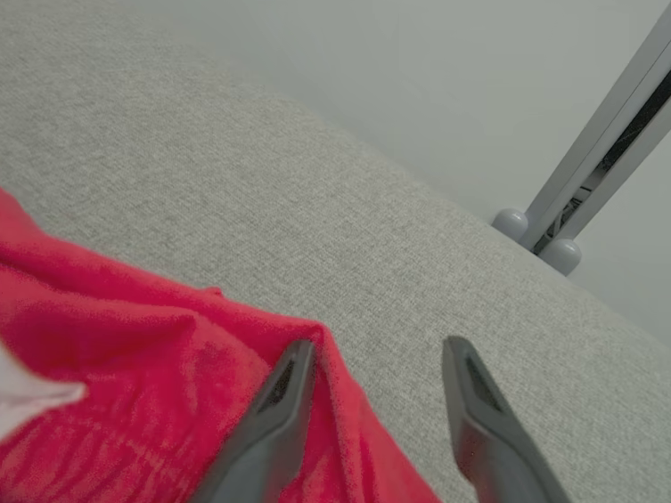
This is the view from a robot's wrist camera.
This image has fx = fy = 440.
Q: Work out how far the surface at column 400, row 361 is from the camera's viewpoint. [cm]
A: Roughly 14.6 cm
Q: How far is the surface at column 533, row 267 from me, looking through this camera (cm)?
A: Roughly 21.2 cm
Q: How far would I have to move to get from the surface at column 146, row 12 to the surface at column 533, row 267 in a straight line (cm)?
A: Roughly 28.7 cm
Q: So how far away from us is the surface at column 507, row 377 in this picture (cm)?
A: Roughly 15.3 cm
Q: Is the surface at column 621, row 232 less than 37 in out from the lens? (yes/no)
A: Yes
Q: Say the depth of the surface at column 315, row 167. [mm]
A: Roughly 220 mm
